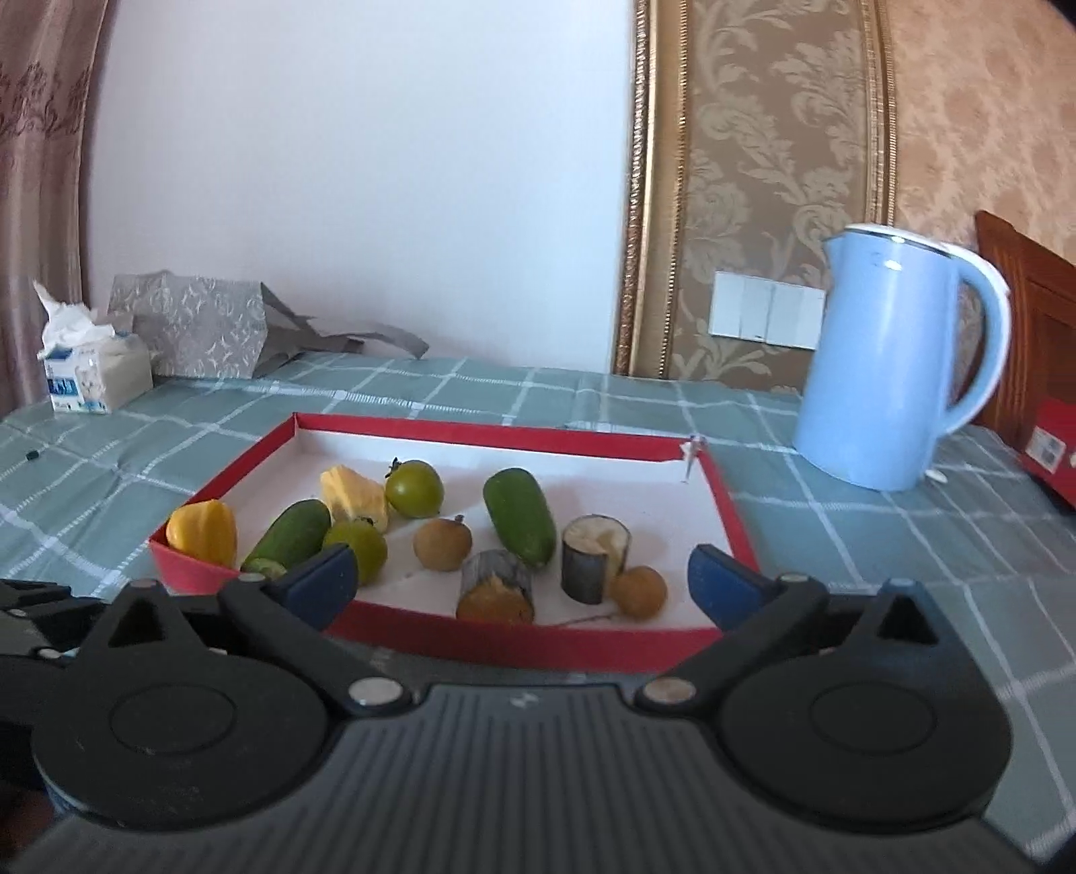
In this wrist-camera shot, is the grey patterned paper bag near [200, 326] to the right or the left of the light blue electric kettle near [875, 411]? Left
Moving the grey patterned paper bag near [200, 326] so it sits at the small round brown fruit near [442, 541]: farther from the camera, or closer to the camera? Closer
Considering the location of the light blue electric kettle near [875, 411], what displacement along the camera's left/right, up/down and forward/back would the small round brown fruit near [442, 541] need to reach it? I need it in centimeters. Right 35.6 cm, up 7.5 cm, forward 10.7 cm
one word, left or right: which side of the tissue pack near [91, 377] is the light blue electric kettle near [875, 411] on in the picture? Right
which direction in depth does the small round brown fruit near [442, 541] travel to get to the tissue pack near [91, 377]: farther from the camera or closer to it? Farther
